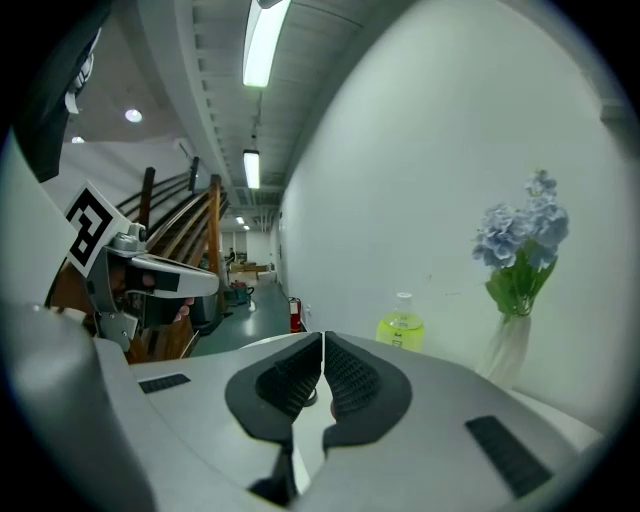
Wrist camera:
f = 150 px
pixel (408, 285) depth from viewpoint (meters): 0.452
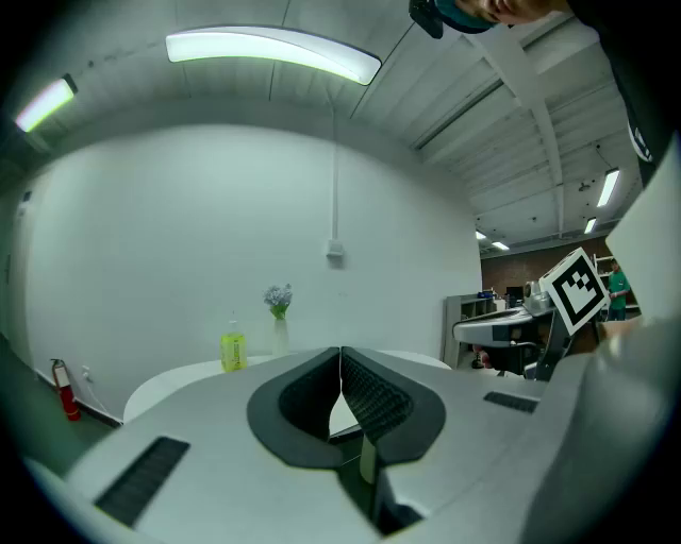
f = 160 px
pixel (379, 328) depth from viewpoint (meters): 1.002
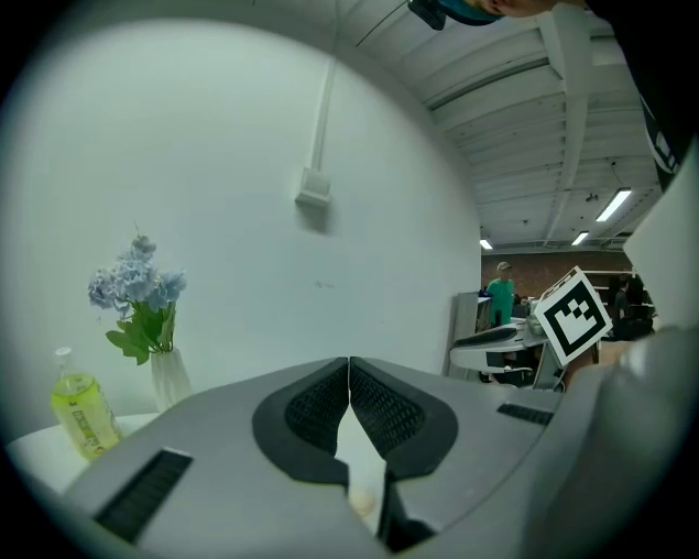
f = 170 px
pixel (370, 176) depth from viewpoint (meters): 0.581
